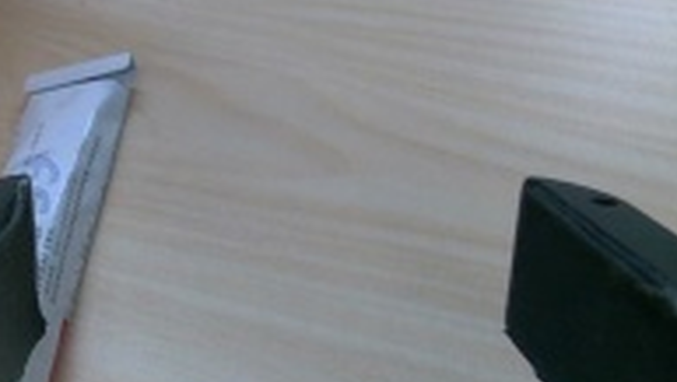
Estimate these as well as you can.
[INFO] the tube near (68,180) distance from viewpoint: 18.5 centimetres
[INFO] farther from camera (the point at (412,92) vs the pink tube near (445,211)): Pink tube not visible
